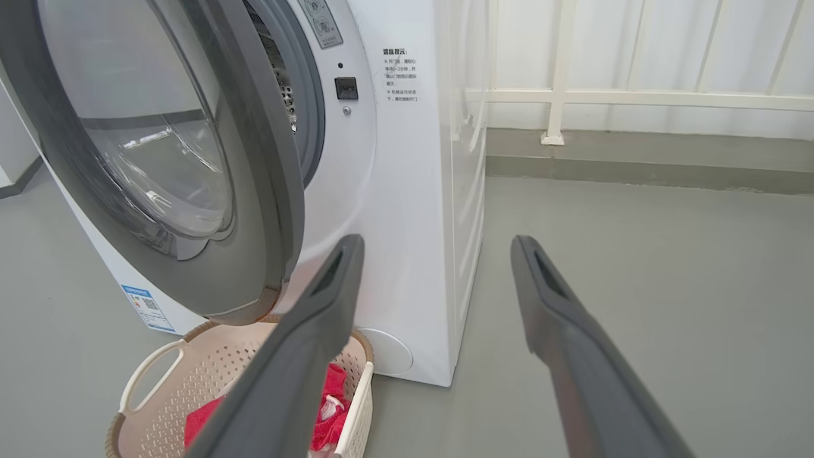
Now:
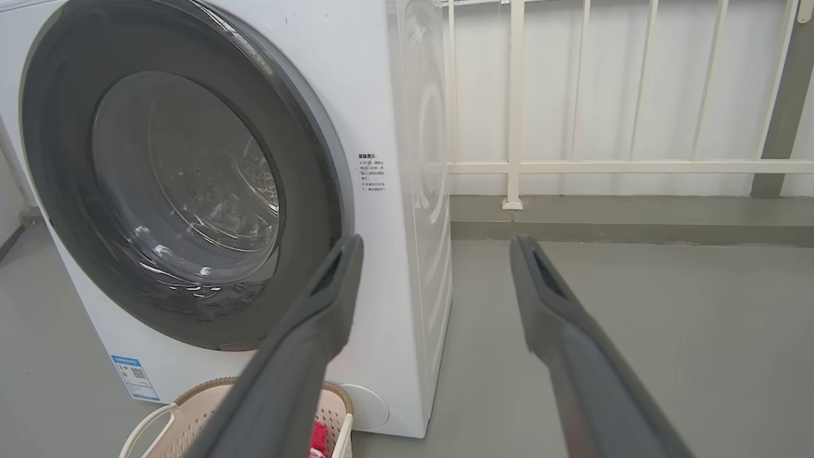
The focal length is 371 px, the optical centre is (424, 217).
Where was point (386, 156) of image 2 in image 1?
[420, 54]
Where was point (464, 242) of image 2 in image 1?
[498, 179]
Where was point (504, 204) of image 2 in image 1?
[543, 138]
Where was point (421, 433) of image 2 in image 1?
[446, 382]
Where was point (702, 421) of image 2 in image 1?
[761, 390]
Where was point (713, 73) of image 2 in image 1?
out of view
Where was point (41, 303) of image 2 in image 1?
[63, 229]
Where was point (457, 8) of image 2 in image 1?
out of view
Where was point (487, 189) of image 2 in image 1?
[525, 121]
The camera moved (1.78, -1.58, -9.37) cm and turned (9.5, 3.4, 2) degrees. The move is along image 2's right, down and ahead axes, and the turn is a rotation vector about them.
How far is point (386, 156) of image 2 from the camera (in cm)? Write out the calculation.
Match in image 1: (420, 54)
Lens distortion: small
Corrected for the turn = (420, 54) rotated by (-9.5, -3.4, -2) degrees = (394, 123)
Disparity in y = 123 − 156 = -33 px
Pixels from centre = 123 − 217 = -94 px
Depth = (focal length × move down − pixels from centre × move ahead) ÷ disparity = (371 × (-1.58) − (-94) × (-9.37)) ÷ (-33) = (-586.18 − 880.78) ÷ (-33) = -1466.96 ÷ (-33) = 44.5 cm
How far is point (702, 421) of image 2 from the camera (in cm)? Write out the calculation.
Match in image 1: (761, 390)
Lens distortion: too large to triangulate
Depth by eye ≈ 63.2 cm
